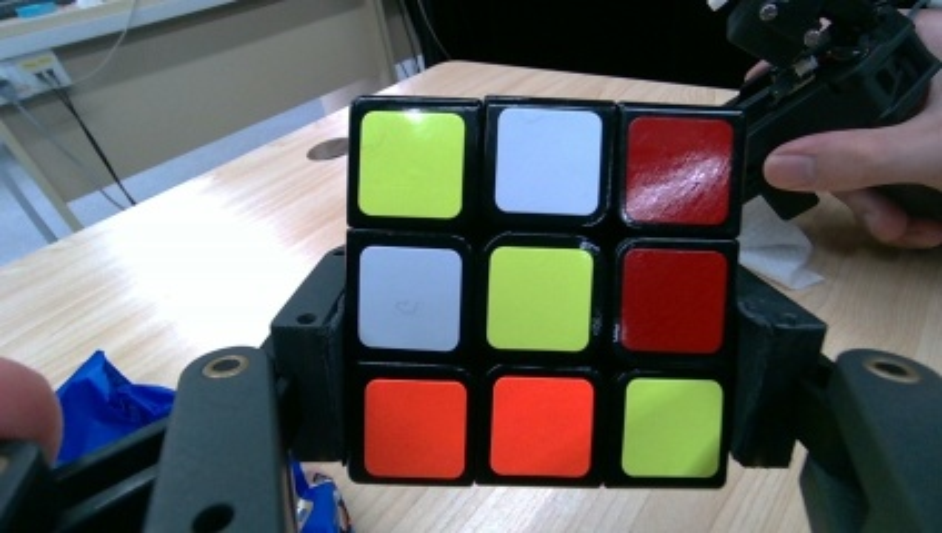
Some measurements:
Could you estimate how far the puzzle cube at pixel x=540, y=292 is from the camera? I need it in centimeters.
7.5 cm
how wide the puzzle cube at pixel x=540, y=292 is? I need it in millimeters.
60 mm
